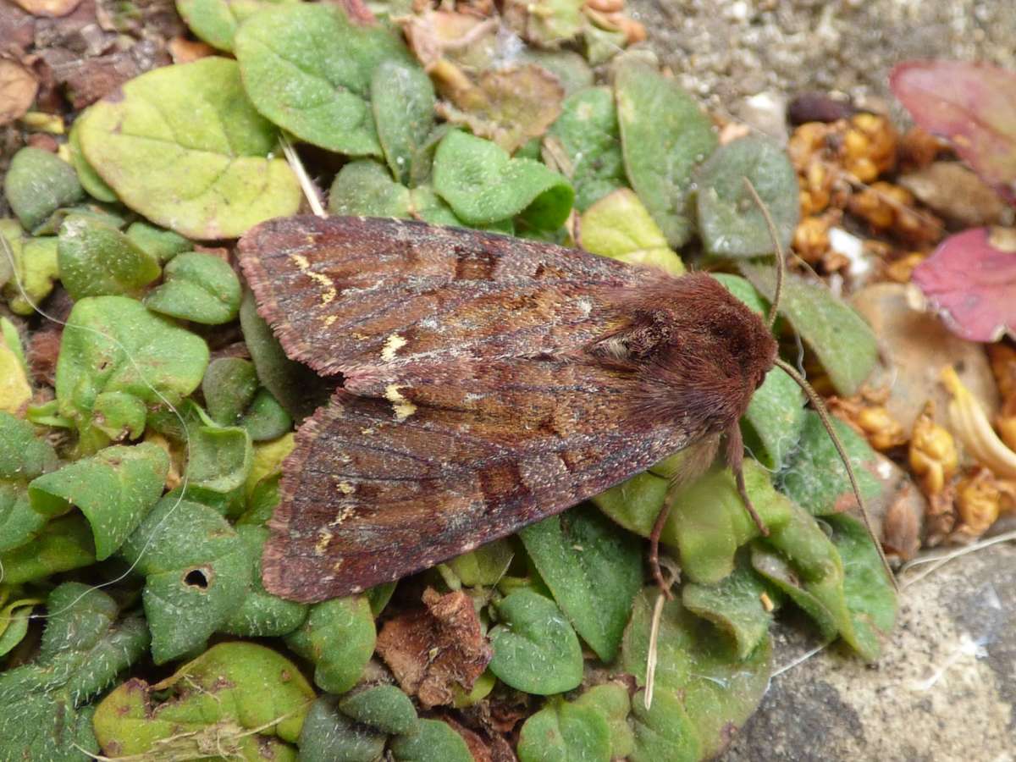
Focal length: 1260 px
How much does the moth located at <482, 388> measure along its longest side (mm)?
about 19 millimeters
